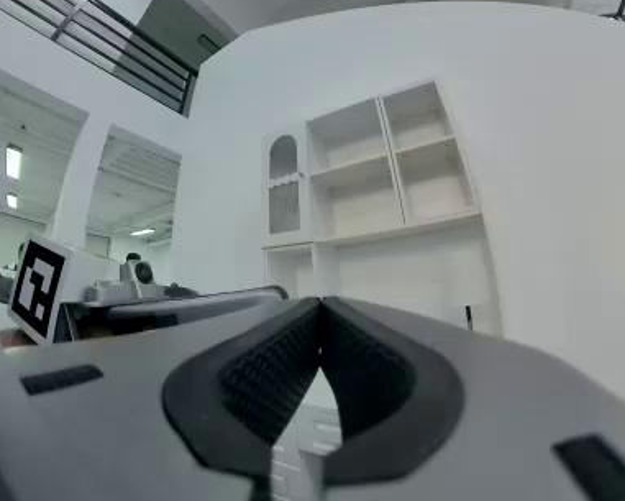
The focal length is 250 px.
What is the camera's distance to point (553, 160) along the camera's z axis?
2.520 feet

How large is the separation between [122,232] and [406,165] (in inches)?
161.05

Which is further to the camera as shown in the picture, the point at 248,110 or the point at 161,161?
the point at 161,161

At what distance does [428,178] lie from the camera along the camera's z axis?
1.07 m

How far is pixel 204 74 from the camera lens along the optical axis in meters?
2.33

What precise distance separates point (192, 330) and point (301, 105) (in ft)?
5.63

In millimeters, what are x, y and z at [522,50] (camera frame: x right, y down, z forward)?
(1147, -982, 776)

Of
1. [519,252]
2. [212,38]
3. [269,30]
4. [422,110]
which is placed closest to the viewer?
[519,252]

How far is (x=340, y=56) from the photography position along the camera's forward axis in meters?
1.35

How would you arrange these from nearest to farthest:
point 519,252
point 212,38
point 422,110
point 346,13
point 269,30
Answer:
point 519,252 < point 422,110 < point 346,13 < point 269,30 < point 212,38

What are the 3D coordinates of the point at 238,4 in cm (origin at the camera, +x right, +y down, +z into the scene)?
(-125.5, -374.4, 257.6)

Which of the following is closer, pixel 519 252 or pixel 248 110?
pixel 519 252

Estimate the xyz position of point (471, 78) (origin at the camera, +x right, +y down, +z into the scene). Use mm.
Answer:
(840, -842, 929)

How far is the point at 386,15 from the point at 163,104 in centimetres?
224.0

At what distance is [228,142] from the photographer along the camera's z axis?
6.059 ft

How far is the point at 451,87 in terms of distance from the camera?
3.228 feet

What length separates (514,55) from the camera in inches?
31.57

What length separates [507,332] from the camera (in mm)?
874

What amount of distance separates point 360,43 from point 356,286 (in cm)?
156.0

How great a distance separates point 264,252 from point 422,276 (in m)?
0.74

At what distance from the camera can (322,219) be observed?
1.13m

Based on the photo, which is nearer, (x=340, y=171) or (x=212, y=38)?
(x=340, y=171)

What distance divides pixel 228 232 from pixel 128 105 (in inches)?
59.76
